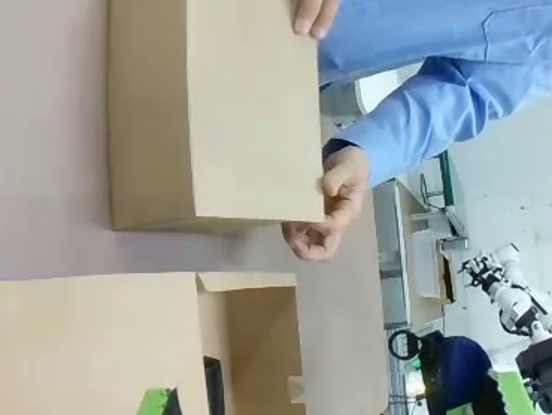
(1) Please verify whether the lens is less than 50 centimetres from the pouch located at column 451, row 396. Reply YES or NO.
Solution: NO
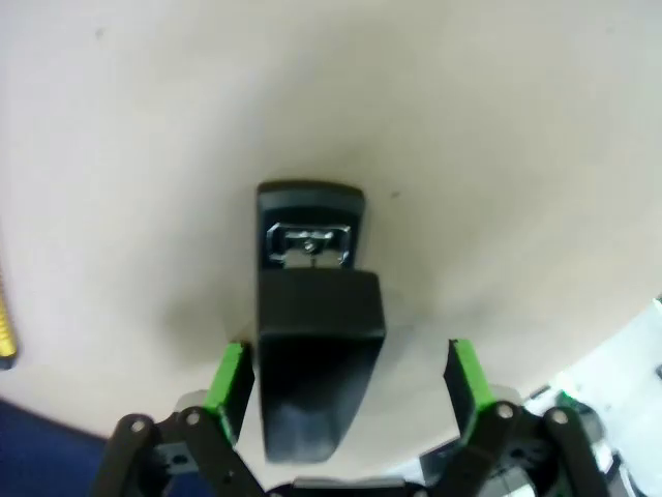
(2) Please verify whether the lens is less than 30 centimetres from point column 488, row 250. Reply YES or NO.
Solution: YES
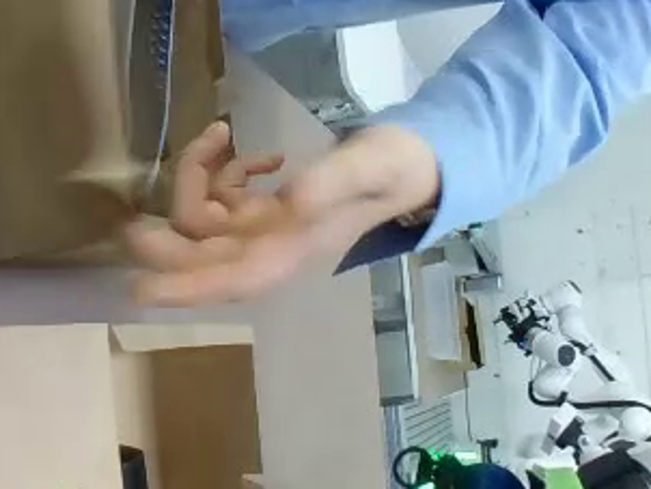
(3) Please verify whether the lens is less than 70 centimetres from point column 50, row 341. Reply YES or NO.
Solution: YES
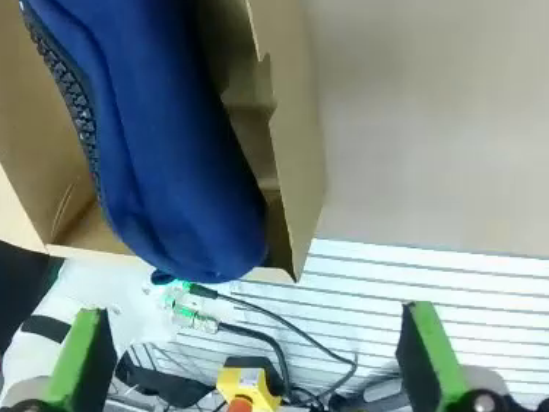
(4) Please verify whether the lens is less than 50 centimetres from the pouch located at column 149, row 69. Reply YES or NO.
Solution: YES
